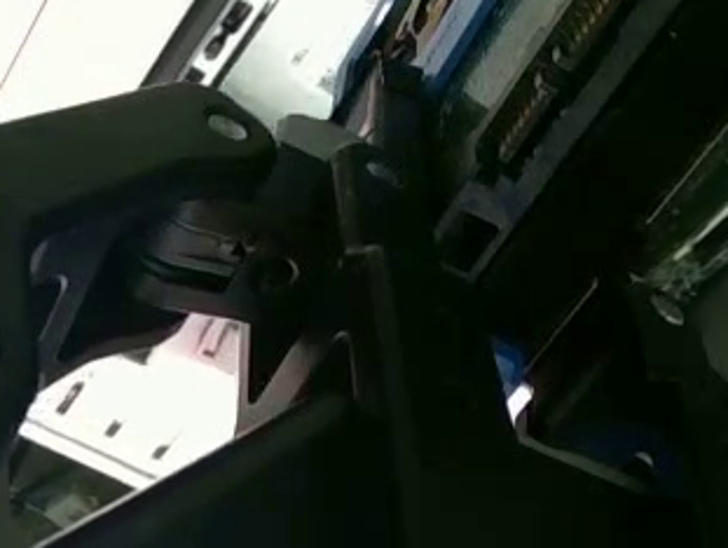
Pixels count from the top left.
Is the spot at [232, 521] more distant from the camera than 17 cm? Nope
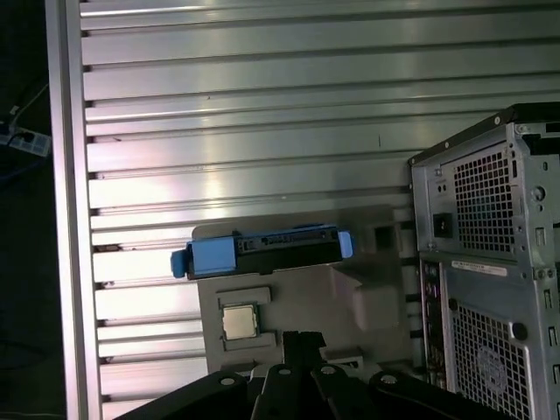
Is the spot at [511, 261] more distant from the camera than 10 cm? Yep
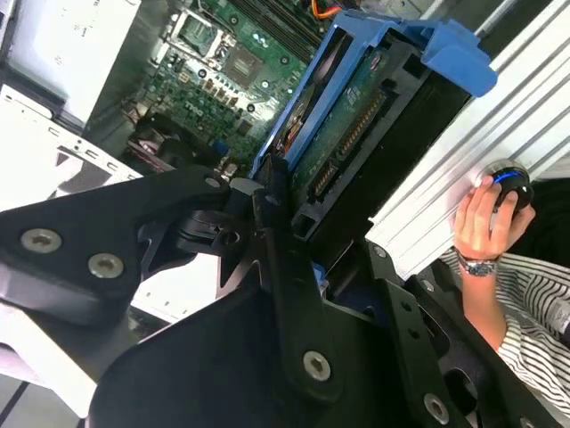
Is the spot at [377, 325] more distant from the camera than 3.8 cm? Yep
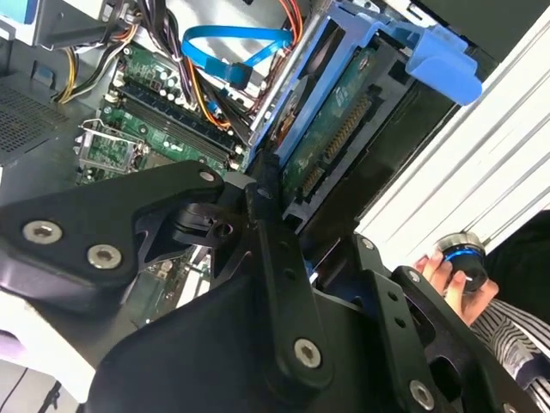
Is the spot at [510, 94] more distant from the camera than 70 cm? Nope
